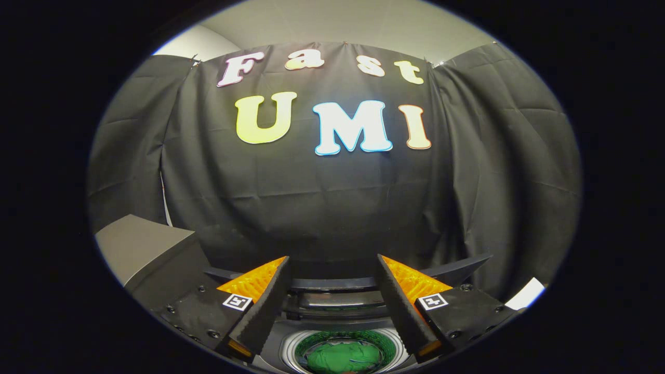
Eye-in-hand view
the spot at pixel (199, 249) depth estimate ... 21 cm.
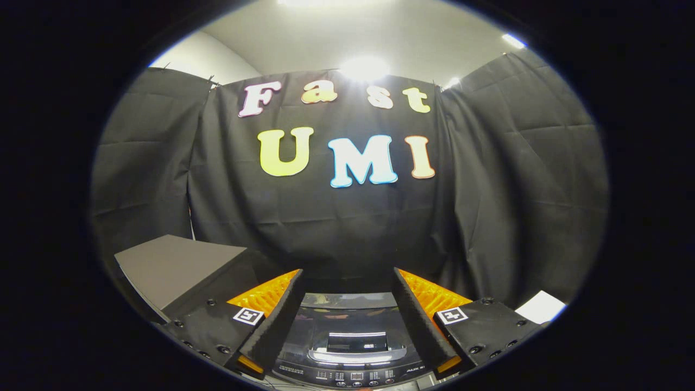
the spot at pixel (463, 188) depth estimate ... 85 cm.
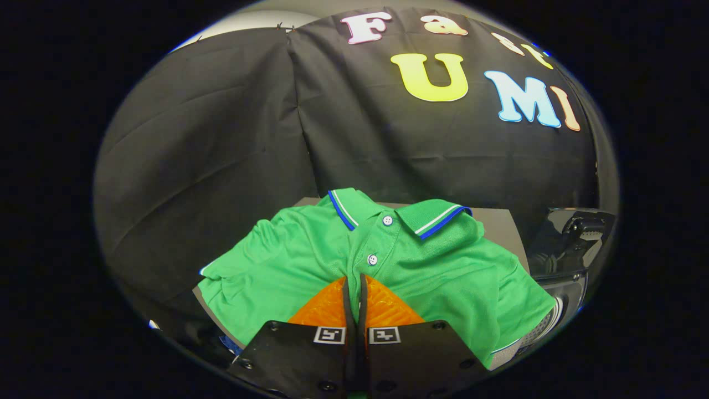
the black cloth wall at pixel (221, 155) depth estimate ... 45 cm.
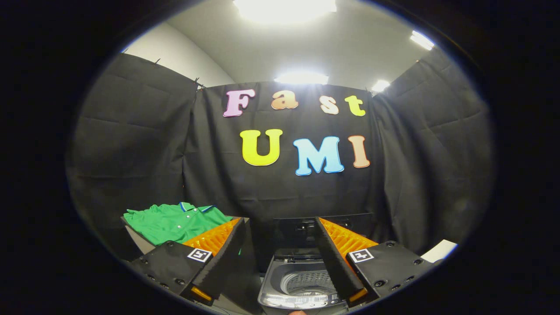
the green shirt at pixel (175, 222) depth estimate ... 27 cm.
